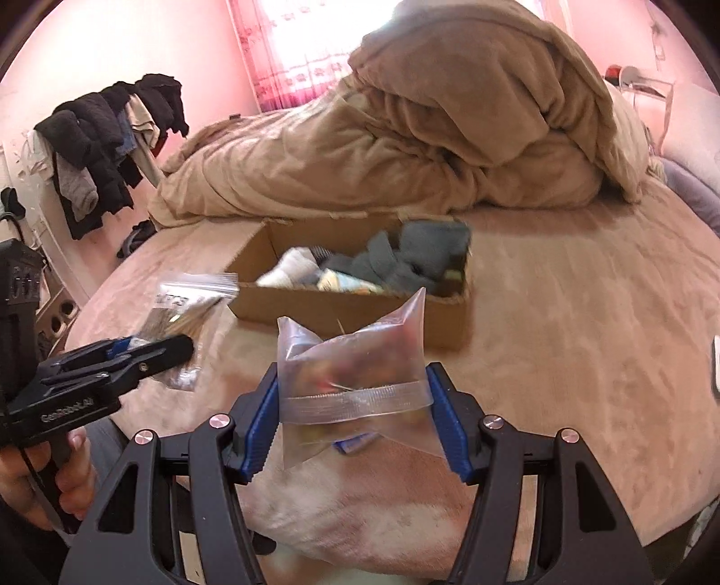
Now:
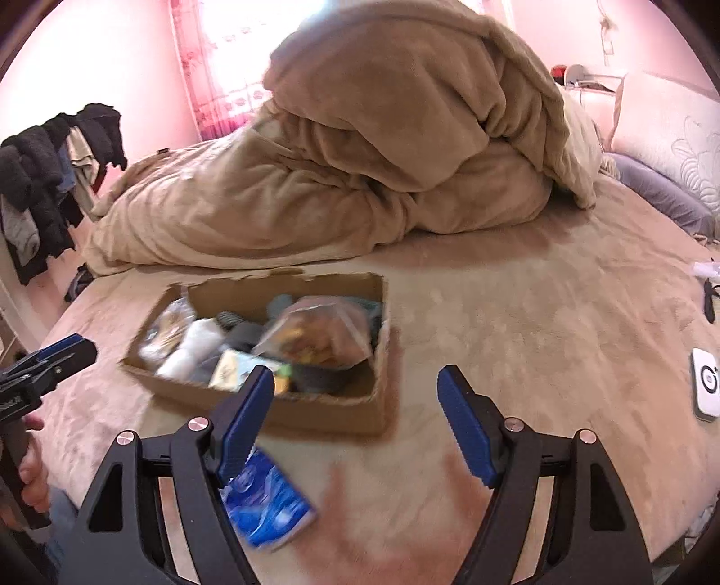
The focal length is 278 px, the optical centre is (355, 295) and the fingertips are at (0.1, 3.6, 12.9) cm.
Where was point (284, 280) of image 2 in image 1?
[380, 220]
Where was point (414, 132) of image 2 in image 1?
[488, 115]
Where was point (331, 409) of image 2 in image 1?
[429, 307]
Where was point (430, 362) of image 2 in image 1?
[496, 301]
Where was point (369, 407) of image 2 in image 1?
[459, 308]
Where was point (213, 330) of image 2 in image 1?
[309, 258]
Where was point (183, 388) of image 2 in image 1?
[289, 294]
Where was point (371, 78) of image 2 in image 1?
[456, 67]
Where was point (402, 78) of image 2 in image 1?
[481, 70]
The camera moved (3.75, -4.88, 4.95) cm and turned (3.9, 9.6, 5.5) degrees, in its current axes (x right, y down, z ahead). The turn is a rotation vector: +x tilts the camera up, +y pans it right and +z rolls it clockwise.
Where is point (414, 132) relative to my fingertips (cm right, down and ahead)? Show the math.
Same point in image 1: (488, 115)
Lens distortion: too large to triangulate
Depth ≈ 25.9 cm
Right of the camera ≈ 6.4 cm
Down from the camera ≈ -17.6 cm
From the fingertips = (right, down, depth) − fingertips = (6.4, -17.6, 25.9) − (0.1, 3.6, 12.9) = (6.3, -21.2, 13.0) cm
Between the fingers? no
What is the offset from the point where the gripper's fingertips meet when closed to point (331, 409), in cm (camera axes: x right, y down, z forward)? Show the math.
Same point in image 1: (429, 307)
Lens distortion: too large to triangulate
Depth ≈ 16.1 cm
Right of the camera ≈ -1.5 cm
Down from the camera ≈ 7.0 cm
From the fingertips = (right, down, depth) − fingertips = (-1.5, 7.0, 16.1) − (0.1, 3.6, 12.9) = (-1.6, 3.4, 3.2) cm
Between the fingers? no
